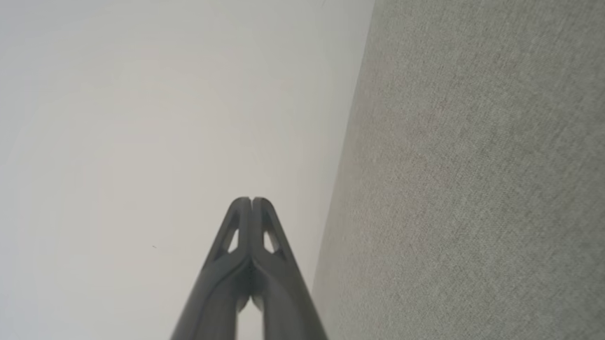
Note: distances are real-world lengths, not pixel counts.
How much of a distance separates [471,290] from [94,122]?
0.512m

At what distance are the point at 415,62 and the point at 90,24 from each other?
16.51 inches

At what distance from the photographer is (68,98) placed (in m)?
0.459

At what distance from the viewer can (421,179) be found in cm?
24.7

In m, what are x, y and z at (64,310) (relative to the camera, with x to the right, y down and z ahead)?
(-0.479, 0.290, 0.650)

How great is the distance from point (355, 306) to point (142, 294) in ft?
1.580

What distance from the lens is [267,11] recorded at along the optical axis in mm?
478

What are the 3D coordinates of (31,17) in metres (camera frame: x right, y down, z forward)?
(-0.359, -0.203, 0.396)

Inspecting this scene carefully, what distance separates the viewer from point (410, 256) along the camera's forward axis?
10.31 inches

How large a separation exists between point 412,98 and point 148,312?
682mm

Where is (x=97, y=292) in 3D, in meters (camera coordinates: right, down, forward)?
(-0.402, 0.244, 0.643)

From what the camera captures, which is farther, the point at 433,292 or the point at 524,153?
the point at 433,292

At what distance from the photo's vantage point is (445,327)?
22.6cm

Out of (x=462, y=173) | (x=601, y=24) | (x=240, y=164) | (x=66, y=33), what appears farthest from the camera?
(x=240, y=164)

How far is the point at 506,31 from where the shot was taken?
0.173 m

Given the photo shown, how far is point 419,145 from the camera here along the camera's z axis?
0.250m

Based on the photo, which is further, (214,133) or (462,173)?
(214,133)

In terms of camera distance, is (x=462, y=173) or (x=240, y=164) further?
(x=240, y=164)

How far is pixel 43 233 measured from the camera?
55.4cm

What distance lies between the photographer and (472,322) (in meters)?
0.203

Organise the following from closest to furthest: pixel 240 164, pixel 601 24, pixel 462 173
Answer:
pixel 601 24 < pixel 462 173 < pixel 240 164

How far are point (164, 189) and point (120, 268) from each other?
20.1cm

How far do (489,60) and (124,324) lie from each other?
2.598 feet
